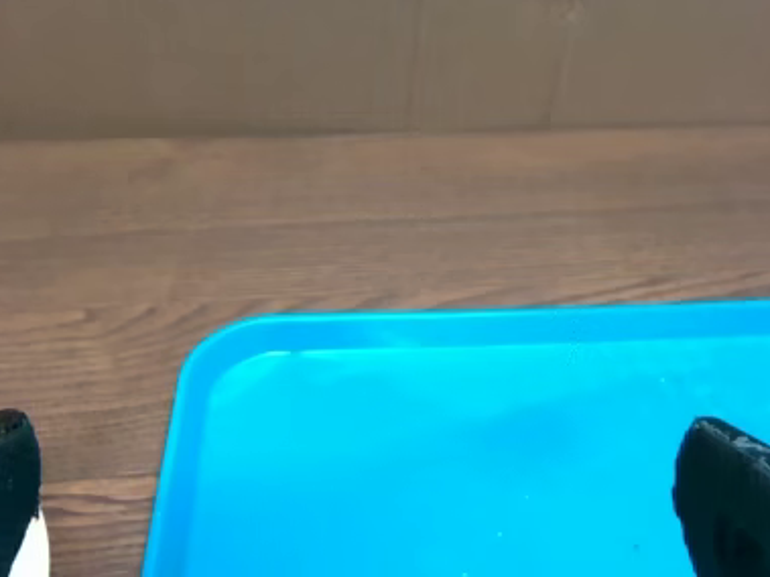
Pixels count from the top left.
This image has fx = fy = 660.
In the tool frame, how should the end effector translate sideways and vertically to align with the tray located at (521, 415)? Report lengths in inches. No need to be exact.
right by 3 inches; down by 6 inches
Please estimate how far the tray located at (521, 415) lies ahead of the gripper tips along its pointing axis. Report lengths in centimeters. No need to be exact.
about 17 centimeters
